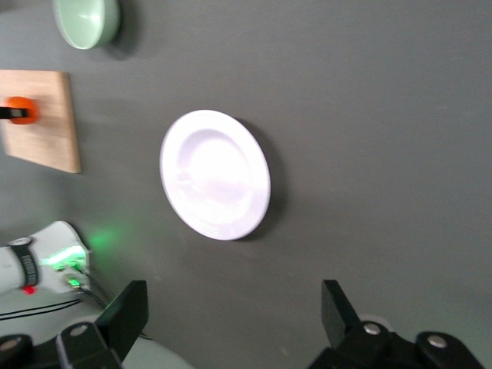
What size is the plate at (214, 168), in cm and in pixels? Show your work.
Physical span ≈ 21.7 cm
Opposite edges: (185, 115), (245, 234)
Span in pixels = √((245 − 185)² + (234 − 115)²) = 133 px
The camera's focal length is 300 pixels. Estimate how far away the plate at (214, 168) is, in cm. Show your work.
Depth = focal length × physical span / span in pixels = 300 × 21.7 / 133 = 48.9 cm
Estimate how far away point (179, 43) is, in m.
0.50
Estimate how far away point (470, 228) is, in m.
0.35
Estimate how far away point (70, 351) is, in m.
0.10
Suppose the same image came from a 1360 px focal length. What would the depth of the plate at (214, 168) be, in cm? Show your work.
Depth = focal length × physical span / span in pixels = 1360 × 21.7 / 133 = 221.9 cm
